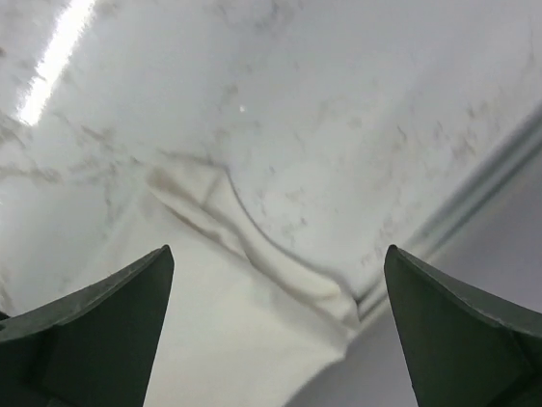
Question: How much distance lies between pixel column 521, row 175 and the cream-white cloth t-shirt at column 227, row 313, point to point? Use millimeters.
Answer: My estimate is 304mm.

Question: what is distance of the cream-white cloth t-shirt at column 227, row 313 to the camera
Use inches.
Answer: Roughly 14.5in.

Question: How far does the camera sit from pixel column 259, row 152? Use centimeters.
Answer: 30.8cm from the camera.

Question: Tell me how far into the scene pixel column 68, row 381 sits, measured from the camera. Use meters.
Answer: I'd estimate 0.080m.

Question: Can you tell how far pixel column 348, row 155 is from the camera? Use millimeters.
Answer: The depth is 308mm.

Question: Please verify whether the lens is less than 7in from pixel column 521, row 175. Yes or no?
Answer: no

